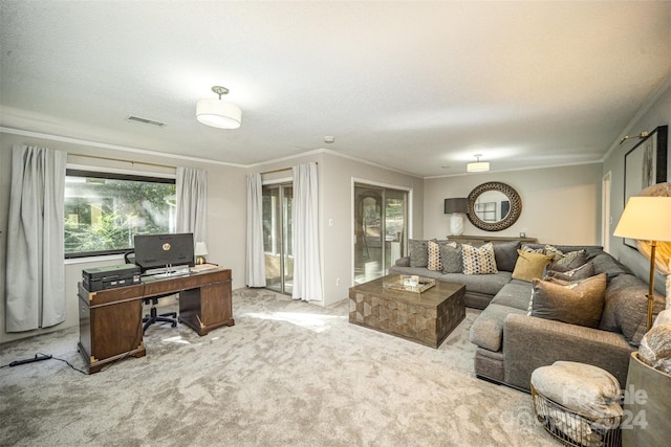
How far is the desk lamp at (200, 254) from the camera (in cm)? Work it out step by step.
Edge pixels: (201, 241), (201, 264)
Real span ≈ 32.5 cm
Apparent span = 264 − 241 = 23 px
Focal length ≈ 280 px
Depth = focal length × real span / apparent span = 280 × 32.5 / 23 = 395.7 cm
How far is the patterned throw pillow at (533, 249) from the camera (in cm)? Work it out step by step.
Edge pixels: (519, 248), (545, 253)
Real span ≈ 40.4 cm
Apparent span = √((545 − 519)² + (253 − 248)²) = 26 px
Depth = focal length × real span / apparent span = 280 × 40.4 / 26 = 435.1 cm
